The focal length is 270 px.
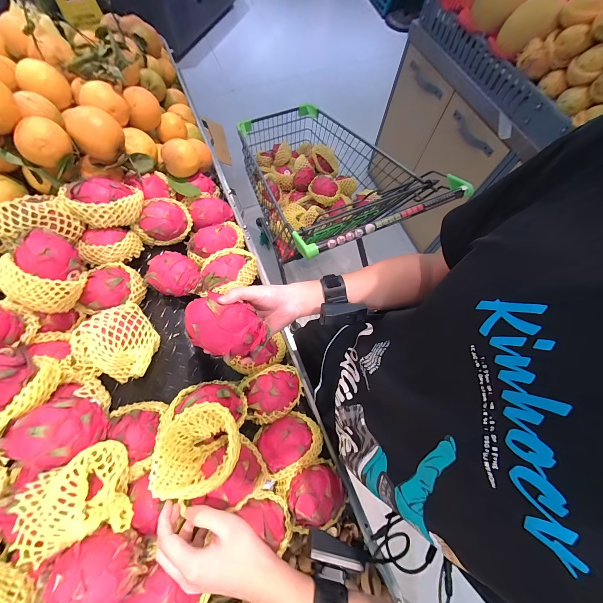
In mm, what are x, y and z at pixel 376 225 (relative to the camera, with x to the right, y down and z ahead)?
(196, -199, 705)

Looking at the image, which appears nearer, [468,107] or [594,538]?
[594,538]

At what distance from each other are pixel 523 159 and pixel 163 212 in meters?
1.32

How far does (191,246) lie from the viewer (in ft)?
2.02

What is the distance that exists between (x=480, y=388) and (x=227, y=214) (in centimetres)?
61.9

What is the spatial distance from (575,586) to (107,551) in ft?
1.45

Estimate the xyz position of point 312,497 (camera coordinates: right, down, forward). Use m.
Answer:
(0.017, 0.300, 0.415)

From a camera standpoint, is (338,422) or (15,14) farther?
(15,14)

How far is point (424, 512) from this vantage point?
0.22 metres

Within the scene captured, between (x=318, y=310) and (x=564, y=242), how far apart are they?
0.30 meters

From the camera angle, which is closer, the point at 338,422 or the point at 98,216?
the point at 338,422

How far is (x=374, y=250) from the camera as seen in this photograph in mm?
1666

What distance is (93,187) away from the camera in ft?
1.66

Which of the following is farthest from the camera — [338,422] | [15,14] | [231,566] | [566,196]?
[15,14]

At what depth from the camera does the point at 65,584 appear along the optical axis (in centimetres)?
29.9

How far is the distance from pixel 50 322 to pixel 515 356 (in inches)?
25.66

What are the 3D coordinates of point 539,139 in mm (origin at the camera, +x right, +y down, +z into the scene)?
(884, -603, 1007)

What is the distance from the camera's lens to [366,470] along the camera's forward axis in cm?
32.0

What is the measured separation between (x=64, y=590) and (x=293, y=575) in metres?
0.25

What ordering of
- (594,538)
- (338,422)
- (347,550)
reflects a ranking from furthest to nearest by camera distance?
1. (338,422)
2. (347,550)
3. (594,538)

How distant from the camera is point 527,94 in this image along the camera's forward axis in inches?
40.85

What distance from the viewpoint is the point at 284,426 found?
18.68 inches

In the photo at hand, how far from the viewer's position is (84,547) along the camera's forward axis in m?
0.32
